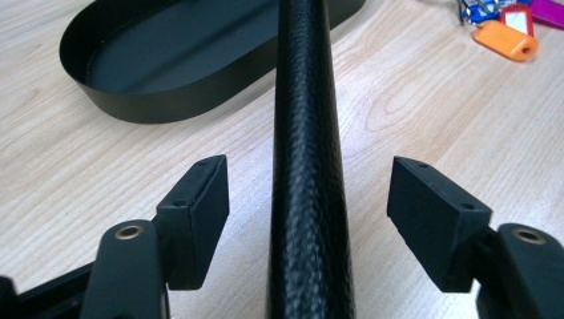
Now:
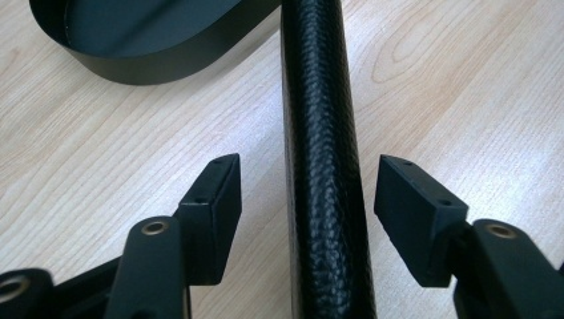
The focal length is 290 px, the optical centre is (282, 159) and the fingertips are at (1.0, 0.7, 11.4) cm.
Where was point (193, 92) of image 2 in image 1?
[193, 132]
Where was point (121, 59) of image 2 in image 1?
[131, 95]
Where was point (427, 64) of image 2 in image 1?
[418, 117]
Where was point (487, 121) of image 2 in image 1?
[481, 171]
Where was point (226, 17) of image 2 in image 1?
[231, 67]
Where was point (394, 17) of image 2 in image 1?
[386, 77]
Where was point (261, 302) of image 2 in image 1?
out of view
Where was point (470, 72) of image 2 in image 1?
[459, 125]
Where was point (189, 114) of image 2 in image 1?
[186, 152]
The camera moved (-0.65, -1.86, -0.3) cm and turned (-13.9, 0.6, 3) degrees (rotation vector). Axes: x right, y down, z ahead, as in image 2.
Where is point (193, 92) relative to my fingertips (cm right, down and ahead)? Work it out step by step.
In image 1: (193, 132)
Lens distortion: small
Without the rotation = (193, 132) rotated by (13.9, -0.6, -3) degrees = (182, 63)
Parallax in y = 63 - 92 = -29 px
Pixels from centre = 63 - 159 = -96 px
Depth = (focal length · move down - pixels from centre · move ahead) / parallax = (290 · (-1.86) - (-96) · (-0.3)) / (-29) = (-539.4 - 28.8) / (-29) = -568.2 / (-29) = 19.6 cm
Right of the camera = (x - centre x) · depth / focal length = (193 - 282) · 19.6 / 290 = -6.0 cm
Down from the camera = (y - centre y) · depth / focal length = (92 - 159) · 19.6 / 290 = -4.5 cm
From the fingertips = (right, down, depth) - fingertips = (-6.0, -4.5, 19.6) - (1.0, 0.7, 11.4) = (-7.0, -5.2, 8.2) cm
Between the fingers? no
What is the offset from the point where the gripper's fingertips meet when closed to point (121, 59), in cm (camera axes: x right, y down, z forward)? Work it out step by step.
In image 1: (131, 95)
Lens distortion: small
Without the rotation = (131, 95) rotated by (13.9, -0.6, -3) degrees = (108, 24)
Parallax in y = 24 - 59 = -35 px
Pixels from centre = 24 - 159 = -135 px
Depth = (focal length · move down - pixels from centre · move ahead) / parallax = (290 · (-1.86) - (-135) · (-0.3)) / (-35) = (-539.4 - 40.5) / (-35) = -579.9 / (-35) = 16.6 cm
Right of the camera = (x - centre x) · depth / focal length = (121 - 282) · 16.6 / 290 = -9.2 cm
Down from the camera = (y - centre y) · depth / focal length = (59 - 159) · 16.6 / 290 = -5.7 cm
From the fingertips = (right, down, depth) - fingertips = (-9.2, -5.7, 16.6) - (1.0, 0.7, 11.4) = (-10.2, -6.4, 5.2) cm
Between the fingers? no
